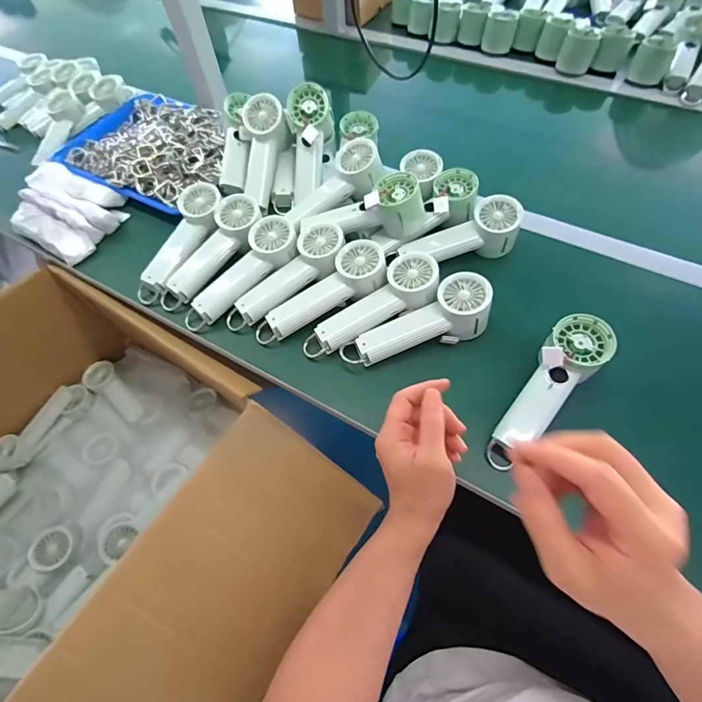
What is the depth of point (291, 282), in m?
0.523
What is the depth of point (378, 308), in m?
0.484
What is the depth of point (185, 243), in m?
0.560
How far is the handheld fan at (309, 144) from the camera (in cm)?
63.3
